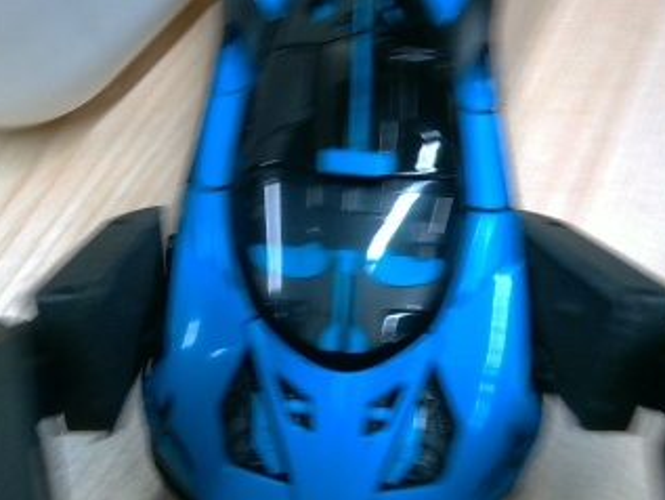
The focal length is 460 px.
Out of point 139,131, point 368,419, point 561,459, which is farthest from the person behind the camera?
point 139,131

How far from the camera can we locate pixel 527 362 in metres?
0.079

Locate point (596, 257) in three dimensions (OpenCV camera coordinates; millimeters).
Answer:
(42, 1, 76)

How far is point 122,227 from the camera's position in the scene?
0.267ft

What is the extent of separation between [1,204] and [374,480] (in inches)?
4.20

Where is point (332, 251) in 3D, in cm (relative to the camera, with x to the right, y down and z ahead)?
(0.0, 0.0, 7.8)

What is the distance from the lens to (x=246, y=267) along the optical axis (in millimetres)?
78

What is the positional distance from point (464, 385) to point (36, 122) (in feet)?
0.390

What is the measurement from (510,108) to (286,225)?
3.30 inches

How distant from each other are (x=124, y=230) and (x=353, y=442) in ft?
0.176

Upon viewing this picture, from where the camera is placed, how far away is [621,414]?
7.2 cm

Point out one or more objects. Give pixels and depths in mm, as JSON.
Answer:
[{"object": "car", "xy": [357, 314], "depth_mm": 76}]

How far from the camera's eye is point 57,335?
0.208ft

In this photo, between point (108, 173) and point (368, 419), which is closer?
point (368, 419)

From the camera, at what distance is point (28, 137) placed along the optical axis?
0.115 m

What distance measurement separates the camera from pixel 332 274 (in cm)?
7.7

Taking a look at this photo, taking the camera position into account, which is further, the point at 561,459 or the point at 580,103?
the point at 580,103

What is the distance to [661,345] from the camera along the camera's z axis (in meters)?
0.067
